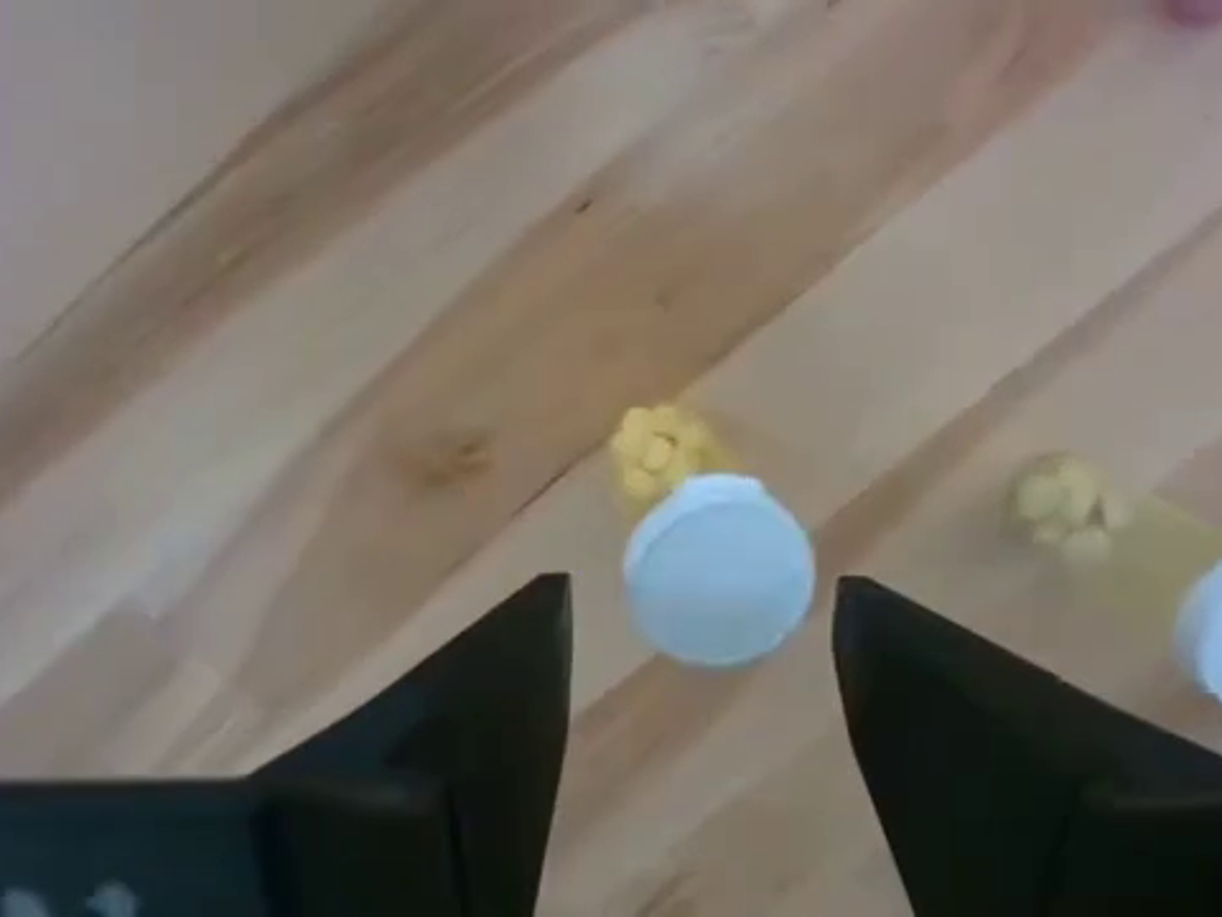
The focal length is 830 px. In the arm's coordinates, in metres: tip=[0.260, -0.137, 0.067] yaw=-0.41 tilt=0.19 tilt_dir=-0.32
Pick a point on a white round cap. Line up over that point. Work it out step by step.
White round cap: pixel (719, 571)
Where the gripper would land: (701, 600)
Gap right in the picture ≈ 0.003 m
Gap up in the picture ≈ 0.003 m
Picture right, in the arm's axes = (cos(yaw), sin(yaw)) = (cos(-0.41), sin(-0.41)) = (0.917, -0.399)
Picture up, in the arm's axes = (-sin(yaw), cos(yaw)) = (0.399, 0.917)
Move = gap right * picture right + gap up * picture up = 0.003 * (0.917, -0.399) + 0.003 * (0.399, 0.917) = (0.004, 0.002) m
Goal = tip + move = (0.260, -0.137) + (0.004, 0.002) = (0.264, -0.135) m
Distance to move = sqrt(0.004^2 + 0.002^2) = 0.004 m
Lined up before moving (within 0.02 m)? 0.004 < 0.02, so yes
